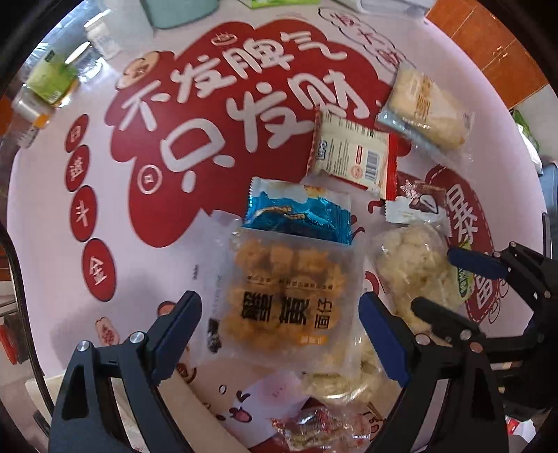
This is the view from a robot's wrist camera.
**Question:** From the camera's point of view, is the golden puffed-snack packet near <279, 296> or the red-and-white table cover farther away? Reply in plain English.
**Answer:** The red-and-white table cover, I'd say.

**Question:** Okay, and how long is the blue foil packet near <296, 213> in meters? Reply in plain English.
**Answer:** It measures roughly 0.075 m.

